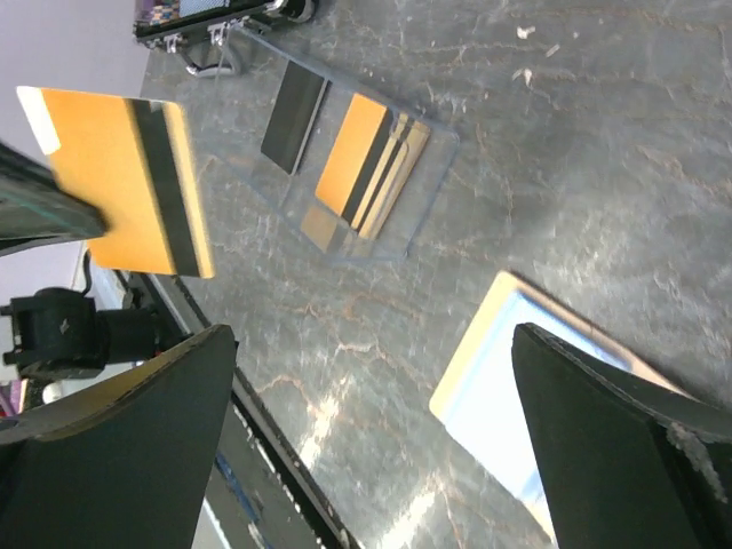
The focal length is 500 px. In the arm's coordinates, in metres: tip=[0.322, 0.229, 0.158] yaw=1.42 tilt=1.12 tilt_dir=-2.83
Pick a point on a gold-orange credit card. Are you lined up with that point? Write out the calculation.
Gold-orange credit card: pixel (118, 183)
Spot straight below the gripper: (564, 319)
Gap right in the image ≈ -0.099 m
Gap up in the image ≈ 0.055 m
Image right, in the arm's axes = (cos(yaw), sin(yaw)) = (cos(1.42), sin(1.42)) = (0.150, 0.989)
Image up, in the arm's axes = (-sin(yaw), cos(yaw)) = (-0.989, 0.150)
Move = gap right × image right + gap up × image up = -0.099 × (0.150, 0.989) + 0.055 × (-0.989, 0.150) = (-0.069, -0.090) m
Target = tip + move = (0.322, 0.229) + (-0.069, -0.090) = (0.253, 0.139) m
Distance to move = √((-0.069)² + (-0.090)²) = 0.113 m
Lined up (within 0.02 m)? 0.113 ≥ 0.02, so no
